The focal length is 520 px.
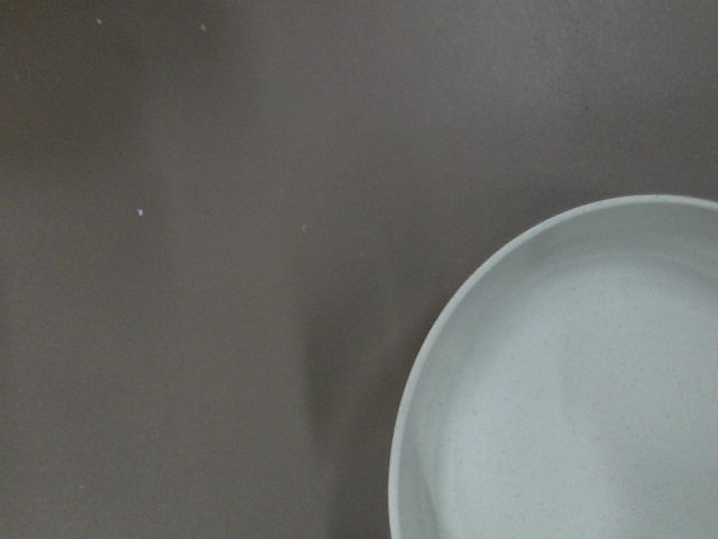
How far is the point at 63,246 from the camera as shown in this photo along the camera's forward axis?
0.613ft

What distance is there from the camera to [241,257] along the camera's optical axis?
0.194m

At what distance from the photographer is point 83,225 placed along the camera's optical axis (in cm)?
18.8

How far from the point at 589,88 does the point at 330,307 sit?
0.143 m

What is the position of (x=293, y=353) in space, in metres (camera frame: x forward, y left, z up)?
(0.192, 0.024, -0.030)

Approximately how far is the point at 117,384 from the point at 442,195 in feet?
0.456

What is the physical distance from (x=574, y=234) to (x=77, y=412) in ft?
0.619

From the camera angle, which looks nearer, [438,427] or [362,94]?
[438,427]

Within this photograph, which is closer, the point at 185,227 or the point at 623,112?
the point at 185,227

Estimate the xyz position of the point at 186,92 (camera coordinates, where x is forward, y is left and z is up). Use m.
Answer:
(0.198, 0.066, 0.068)

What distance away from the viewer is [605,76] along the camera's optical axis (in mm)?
221

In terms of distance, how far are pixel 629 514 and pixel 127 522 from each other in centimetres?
18.3

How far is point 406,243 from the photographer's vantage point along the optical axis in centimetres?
20.2

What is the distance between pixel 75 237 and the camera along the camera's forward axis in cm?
18.8

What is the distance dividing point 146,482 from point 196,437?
2.2cm

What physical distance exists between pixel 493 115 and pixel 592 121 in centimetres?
4.3

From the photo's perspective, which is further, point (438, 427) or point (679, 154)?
point (679, 154)

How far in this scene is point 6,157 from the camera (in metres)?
0.188

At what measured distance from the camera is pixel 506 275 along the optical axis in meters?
0.188

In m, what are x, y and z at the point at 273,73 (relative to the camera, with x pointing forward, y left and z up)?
(0.203, 0.034, 0.077)

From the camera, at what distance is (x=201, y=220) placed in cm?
19.4
